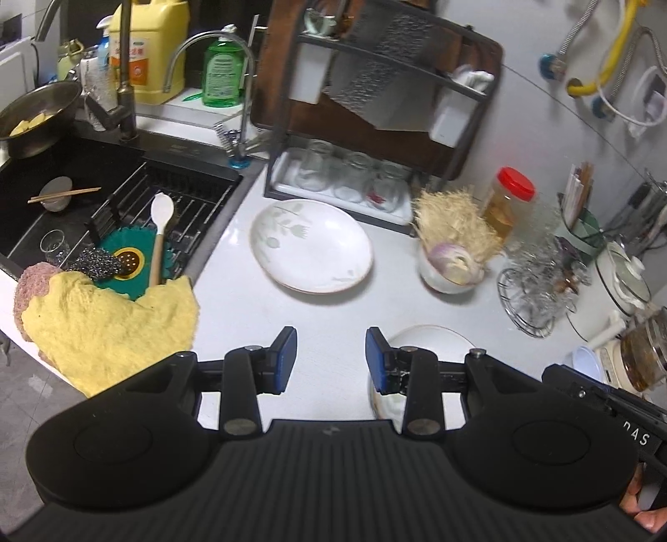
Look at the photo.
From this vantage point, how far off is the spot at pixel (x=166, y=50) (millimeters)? 503 mm
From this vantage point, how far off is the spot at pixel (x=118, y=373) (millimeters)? 283 mm
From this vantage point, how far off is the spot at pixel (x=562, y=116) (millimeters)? 461 mm
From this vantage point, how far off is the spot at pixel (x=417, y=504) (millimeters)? 39 mm
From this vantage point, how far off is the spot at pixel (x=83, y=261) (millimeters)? 399 mm
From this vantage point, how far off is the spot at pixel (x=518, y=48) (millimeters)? 396 mm
